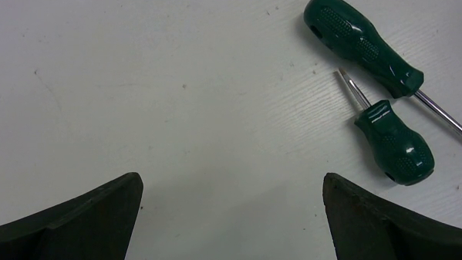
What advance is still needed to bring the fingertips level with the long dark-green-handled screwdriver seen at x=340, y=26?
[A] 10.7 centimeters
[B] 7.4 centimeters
[A]
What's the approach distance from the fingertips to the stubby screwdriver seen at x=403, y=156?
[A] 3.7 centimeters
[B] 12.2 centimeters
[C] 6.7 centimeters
[A]
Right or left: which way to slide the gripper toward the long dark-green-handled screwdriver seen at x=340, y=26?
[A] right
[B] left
[A]
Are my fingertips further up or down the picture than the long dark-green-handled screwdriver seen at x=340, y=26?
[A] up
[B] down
[B]
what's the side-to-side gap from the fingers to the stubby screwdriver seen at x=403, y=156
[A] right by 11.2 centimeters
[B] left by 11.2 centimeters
[A]
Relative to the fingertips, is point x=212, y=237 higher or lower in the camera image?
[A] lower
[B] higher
[A]
